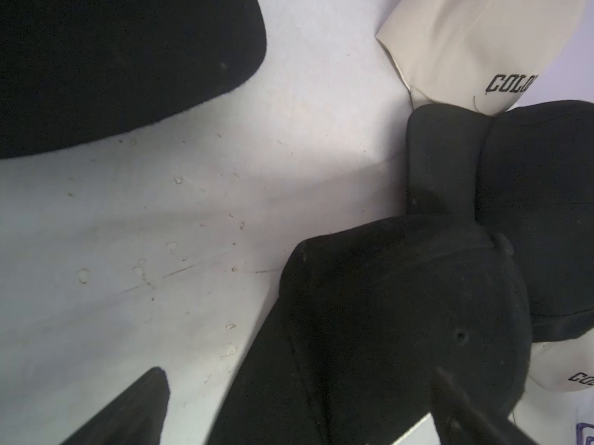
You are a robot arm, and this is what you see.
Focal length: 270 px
Aiming the tool tip at the black cap seen at [52, 76] without moving forward requires 8.2 cm left and 9.2 cm up.
The fingertips would draw even with the black cap seen at [52, 76] after a forward move of 3.6 cm.
